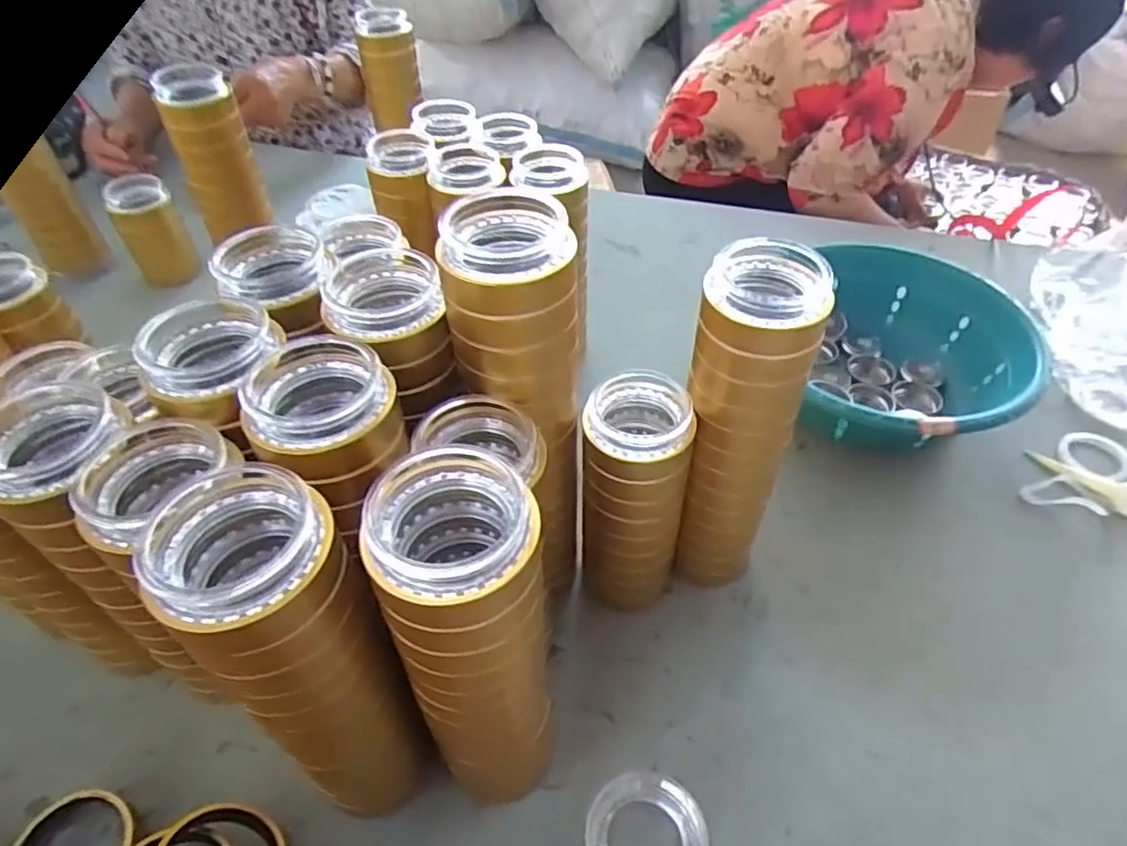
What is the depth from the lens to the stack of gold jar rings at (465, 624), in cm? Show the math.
Opposite edges: (459, 446), (484, 802)
Real span parallel to the image plane ~ 18.0 cm
Span in the image = sqrt((484 - 459)**2 + (802 - 446)**2) = 357 px
Focal length ~ 650 px
Distance from the camera = focal length * real span / span in the image = 650 * 18.0 / 357 = 32.8 cm
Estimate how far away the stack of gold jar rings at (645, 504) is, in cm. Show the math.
Opposite edges: (637, 369), (637, 610)
Real span parallel to the image plane ~ 16.8 cm
Span in the image = 610 - 369 = 241 px
Distance from the camera = focal length * real span / span in the image = 650 * 16.8 / 241 = 45.3 cm
